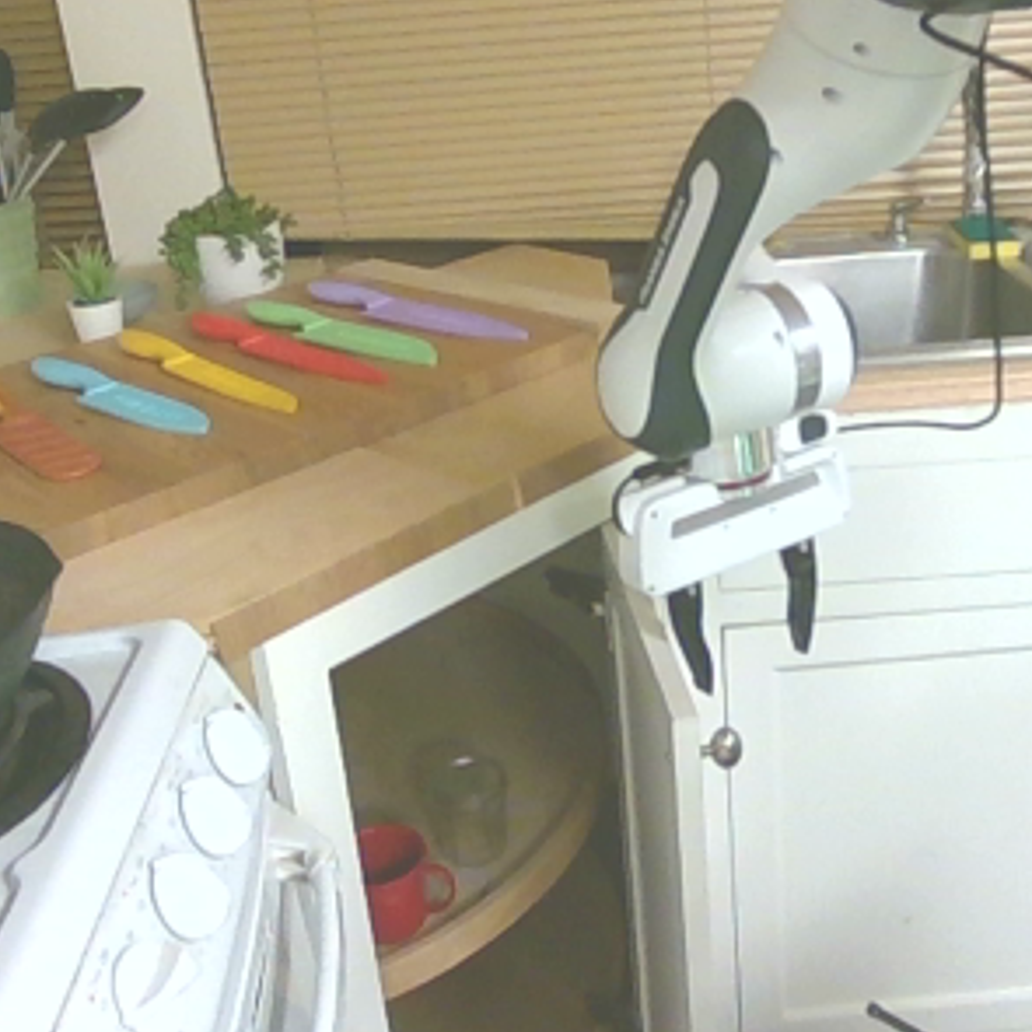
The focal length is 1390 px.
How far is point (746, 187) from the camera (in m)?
0.766
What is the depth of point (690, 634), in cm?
106.1
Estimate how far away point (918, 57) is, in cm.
71.4
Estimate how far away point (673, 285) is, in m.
0.829
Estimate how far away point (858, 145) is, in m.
0.750
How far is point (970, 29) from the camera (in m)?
0.717
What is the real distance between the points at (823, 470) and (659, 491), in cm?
14.6
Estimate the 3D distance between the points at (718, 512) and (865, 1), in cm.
44.3
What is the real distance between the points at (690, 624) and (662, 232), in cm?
34.7
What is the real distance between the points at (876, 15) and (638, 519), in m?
0.424
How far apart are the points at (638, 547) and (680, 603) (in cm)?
7.1
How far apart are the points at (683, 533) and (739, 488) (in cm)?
5.4
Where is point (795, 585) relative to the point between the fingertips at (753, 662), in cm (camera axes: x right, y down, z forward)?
3.2, -6.2, -0.7
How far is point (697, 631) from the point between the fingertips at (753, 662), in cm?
7.4
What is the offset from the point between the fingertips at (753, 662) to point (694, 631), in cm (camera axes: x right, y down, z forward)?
-5.1, -3.2, -4.8
